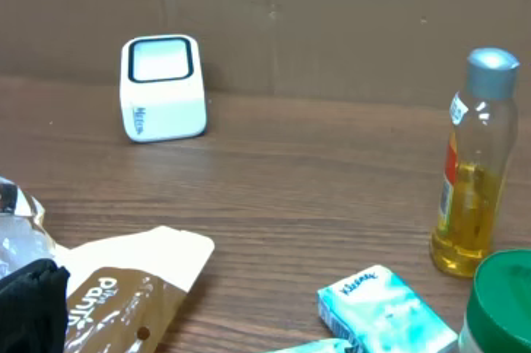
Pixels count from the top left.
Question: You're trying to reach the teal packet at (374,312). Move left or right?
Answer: Right

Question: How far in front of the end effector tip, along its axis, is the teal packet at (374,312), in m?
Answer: 0.136 m

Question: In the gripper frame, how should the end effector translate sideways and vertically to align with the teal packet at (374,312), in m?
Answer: Right 0.033 m, down 0.155 m

